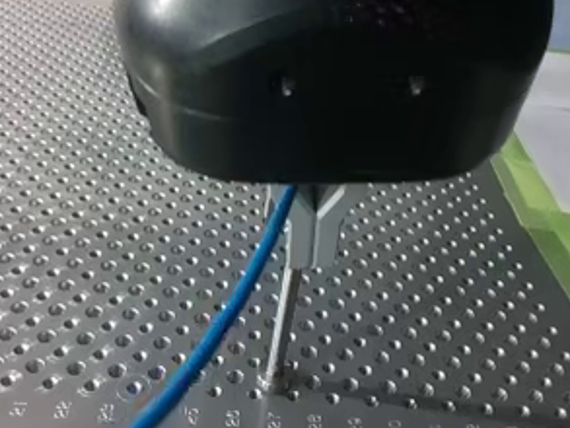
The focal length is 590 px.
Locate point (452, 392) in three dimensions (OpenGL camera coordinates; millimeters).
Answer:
(88, -94, -312)

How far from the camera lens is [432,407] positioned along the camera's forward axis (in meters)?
0.302

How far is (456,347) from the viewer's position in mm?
339

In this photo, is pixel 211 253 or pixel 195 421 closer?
pixel 195 421

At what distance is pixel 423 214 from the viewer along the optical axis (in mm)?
448

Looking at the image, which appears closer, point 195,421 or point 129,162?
point 195,421

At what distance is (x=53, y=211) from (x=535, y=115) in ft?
1.642

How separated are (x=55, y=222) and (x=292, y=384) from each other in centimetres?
19.6

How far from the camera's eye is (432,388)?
0.313m

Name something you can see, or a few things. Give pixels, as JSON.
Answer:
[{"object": "blue cable", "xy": [222, 323]}, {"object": "forked clip", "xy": [318, 224]}]

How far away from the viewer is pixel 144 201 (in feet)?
1.374

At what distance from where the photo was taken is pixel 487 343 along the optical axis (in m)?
0.346

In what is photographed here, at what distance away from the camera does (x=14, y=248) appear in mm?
359

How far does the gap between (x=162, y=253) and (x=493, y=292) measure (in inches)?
8.41

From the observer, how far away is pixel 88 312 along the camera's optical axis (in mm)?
327

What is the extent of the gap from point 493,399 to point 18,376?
0.242 m

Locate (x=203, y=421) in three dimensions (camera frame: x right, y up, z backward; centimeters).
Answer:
(-3.9, -9.8, -27.7)

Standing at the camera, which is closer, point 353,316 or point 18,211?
point 353,316
